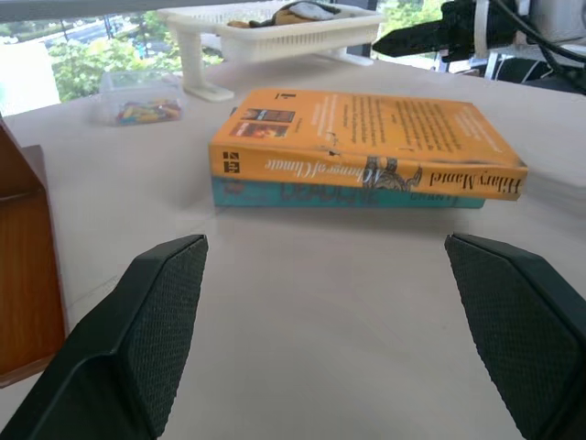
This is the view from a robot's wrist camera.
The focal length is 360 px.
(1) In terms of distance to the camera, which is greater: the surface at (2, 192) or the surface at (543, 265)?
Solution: surface at (2, 192)
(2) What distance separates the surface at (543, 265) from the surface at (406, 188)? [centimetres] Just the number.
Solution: 21.4
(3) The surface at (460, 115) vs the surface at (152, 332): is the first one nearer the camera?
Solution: no
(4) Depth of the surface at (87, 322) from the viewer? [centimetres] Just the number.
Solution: 6.1
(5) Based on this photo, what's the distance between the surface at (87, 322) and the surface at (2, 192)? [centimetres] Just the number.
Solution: 30.0
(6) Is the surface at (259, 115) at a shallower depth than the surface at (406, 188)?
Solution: no
